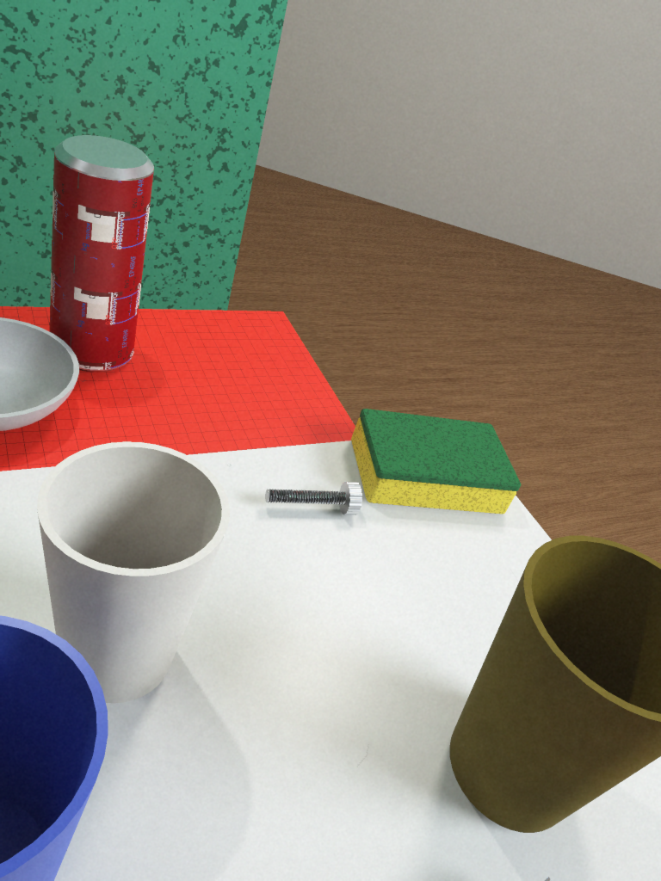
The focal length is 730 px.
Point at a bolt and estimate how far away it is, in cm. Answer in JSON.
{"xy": [342, 498], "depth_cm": 42.0}
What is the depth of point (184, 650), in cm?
33.1
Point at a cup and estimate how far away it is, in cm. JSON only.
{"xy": [546, 707], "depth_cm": 25.3}
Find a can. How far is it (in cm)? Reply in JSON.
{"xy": [98, 247], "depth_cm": 41.3}
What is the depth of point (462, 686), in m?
0.355
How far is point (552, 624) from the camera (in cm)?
31.6
